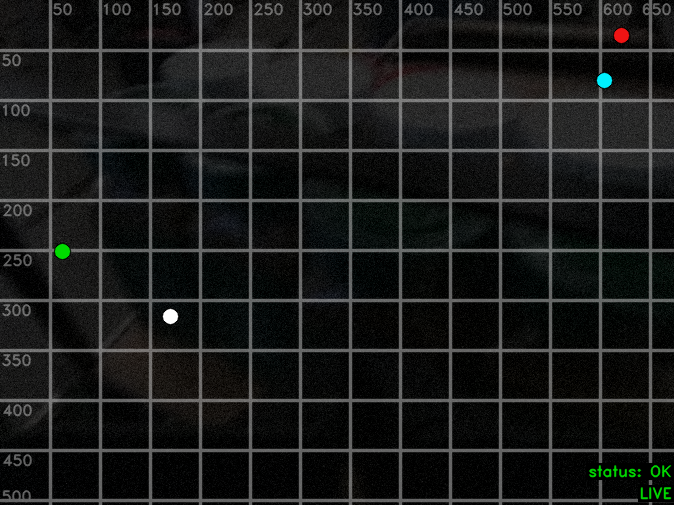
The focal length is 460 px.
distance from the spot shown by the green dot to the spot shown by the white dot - 65 in.
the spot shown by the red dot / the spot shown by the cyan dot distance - 5 in.
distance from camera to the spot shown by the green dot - 61 in.
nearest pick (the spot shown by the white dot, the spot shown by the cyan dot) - The spot shown by the white dot.
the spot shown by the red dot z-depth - 21 in.
